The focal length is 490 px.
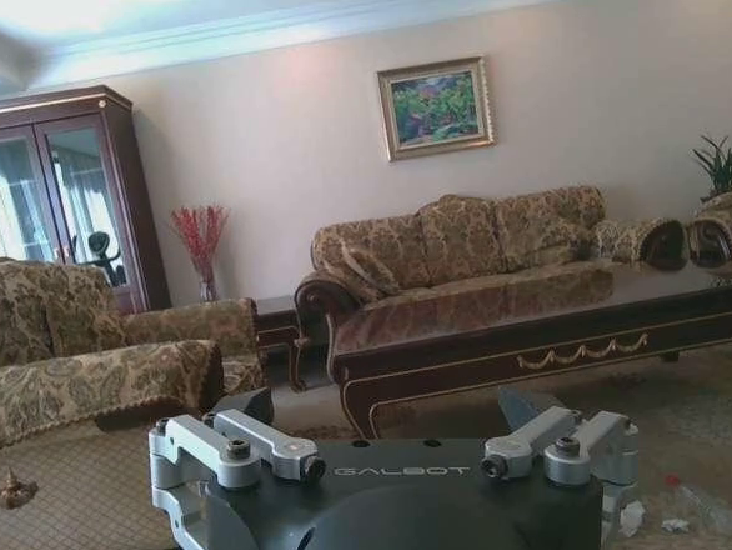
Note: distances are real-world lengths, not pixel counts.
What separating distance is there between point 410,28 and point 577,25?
1.232m

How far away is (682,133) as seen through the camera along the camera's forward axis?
12.166ft

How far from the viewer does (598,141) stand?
145.50 inches

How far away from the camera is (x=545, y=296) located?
1.999 meters

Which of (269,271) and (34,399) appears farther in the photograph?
(269,271)

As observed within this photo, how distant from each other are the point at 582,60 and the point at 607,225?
131.4 centimetres

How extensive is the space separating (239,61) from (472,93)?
1707 mm

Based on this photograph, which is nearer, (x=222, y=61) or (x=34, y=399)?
(x=34, y=399)

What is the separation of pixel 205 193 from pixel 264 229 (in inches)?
19.70

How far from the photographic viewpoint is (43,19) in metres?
3.079

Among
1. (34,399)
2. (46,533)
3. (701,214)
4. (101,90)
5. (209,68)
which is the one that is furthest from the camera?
(209,68)

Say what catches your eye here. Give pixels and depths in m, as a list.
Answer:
- blown-out ceiling (73, 3): 2.956 m

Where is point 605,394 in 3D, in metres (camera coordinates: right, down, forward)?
(1.064, 0.532, 2.180)

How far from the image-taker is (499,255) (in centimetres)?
340.1

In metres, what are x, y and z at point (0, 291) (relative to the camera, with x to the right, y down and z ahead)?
(-1.179, 0.055, 1.560)

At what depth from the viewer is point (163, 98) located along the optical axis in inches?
139.24

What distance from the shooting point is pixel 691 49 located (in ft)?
12.036

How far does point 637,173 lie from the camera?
3.722m
